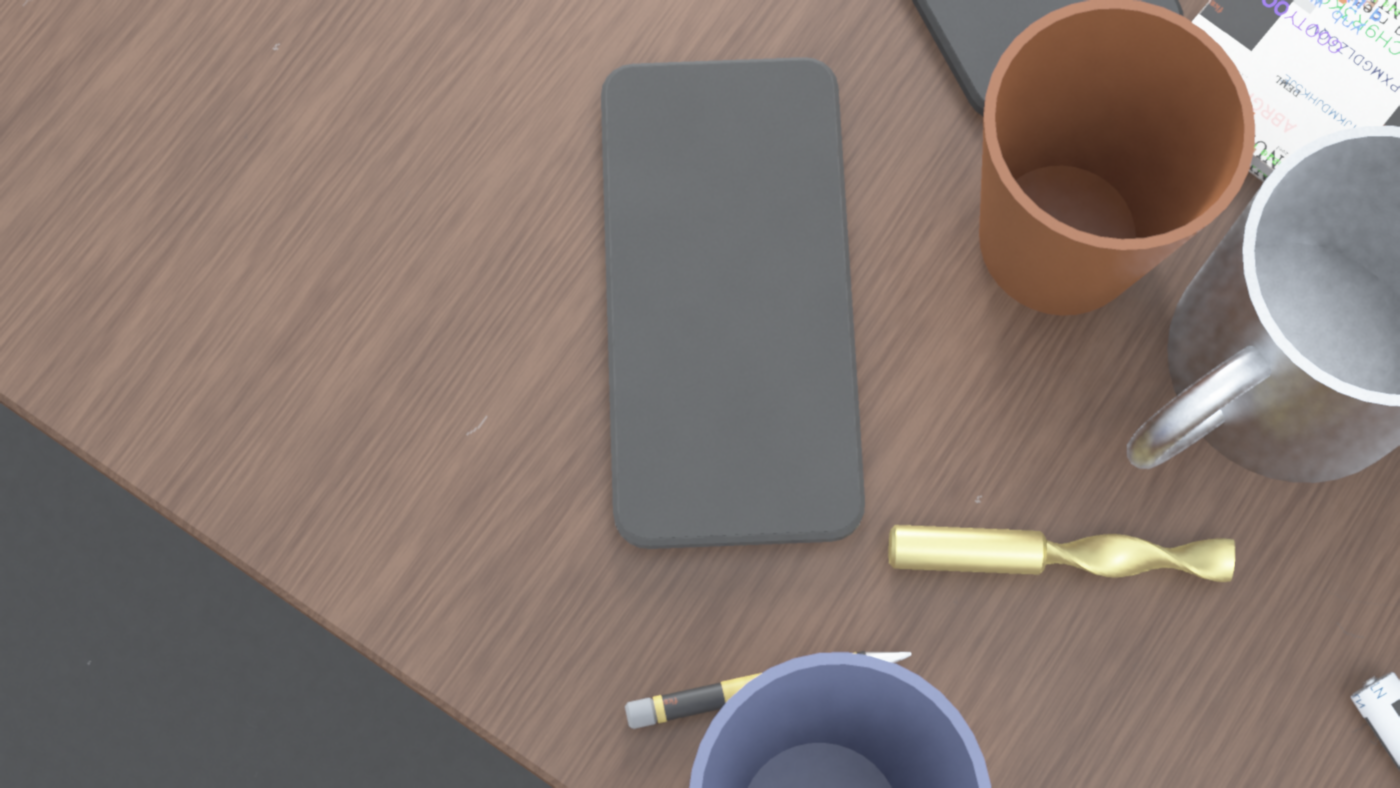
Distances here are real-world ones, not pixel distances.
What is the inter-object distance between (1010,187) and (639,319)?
0.132 meters

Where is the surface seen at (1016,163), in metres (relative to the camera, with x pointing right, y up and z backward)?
(0.098, 0.072, -0.618)

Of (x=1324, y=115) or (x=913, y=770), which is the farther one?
(x=1324, y=115)

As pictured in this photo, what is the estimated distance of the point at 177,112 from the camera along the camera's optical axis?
2.098 ft

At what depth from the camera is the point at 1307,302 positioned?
618 mm

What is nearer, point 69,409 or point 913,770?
point 913,770

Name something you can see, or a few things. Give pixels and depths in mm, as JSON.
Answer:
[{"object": "phone", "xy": [729, 305], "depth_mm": 613}, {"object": "mug", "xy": [1315, 305], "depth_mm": 618}]

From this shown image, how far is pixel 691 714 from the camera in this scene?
0.583m

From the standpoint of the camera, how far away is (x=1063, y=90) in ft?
1.927

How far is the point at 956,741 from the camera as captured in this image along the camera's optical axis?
1.650ft

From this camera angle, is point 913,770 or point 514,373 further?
point 514,373

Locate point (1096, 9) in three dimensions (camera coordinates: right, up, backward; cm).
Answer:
(11.0, 10.6, -54.9)

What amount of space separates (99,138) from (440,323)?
12.8 centimetres

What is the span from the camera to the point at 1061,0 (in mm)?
641

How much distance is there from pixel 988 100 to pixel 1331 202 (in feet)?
0.397

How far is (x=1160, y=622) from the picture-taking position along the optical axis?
59.5 cm

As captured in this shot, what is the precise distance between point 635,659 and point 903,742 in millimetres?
91

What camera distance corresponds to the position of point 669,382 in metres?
0.607
